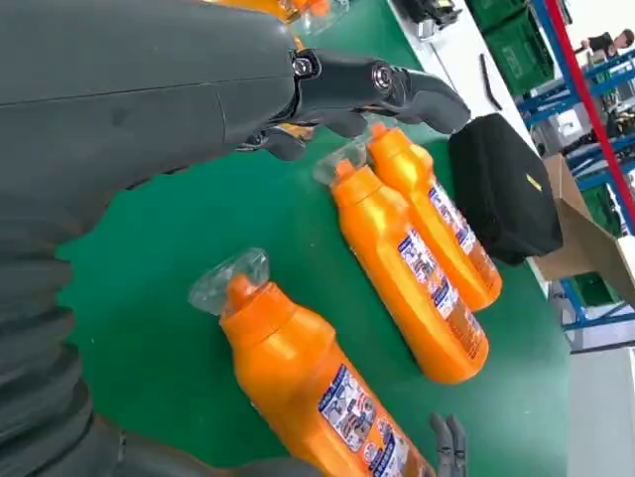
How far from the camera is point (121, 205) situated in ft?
0.993

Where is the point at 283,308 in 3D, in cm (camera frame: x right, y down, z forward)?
(-2.3, 4.8, 29.7)

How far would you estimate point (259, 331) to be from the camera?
0.943ft

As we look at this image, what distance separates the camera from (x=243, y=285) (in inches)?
11.49

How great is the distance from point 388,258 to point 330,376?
0.153m

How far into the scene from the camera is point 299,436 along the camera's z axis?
286 mm

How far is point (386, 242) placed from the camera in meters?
0.417

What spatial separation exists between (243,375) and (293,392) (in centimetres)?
3.5

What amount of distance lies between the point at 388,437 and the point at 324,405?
7.1cm

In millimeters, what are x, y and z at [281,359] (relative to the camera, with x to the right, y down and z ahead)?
(-23, 79, 284)

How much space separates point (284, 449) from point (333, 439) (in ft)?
0.190

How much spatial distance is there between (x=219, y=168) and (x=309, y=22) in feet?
0.749

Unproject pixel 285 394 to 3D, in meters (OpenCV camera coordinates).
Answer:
(-0.021, 0.102, 0.283)

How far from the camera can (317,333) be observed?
0.298 metres

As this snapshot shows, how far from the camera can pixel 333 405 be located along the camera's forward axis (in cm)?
29.5

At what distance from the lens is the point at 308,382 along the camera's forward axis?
11.25 inches

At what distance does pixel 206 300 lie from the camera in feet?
0.969
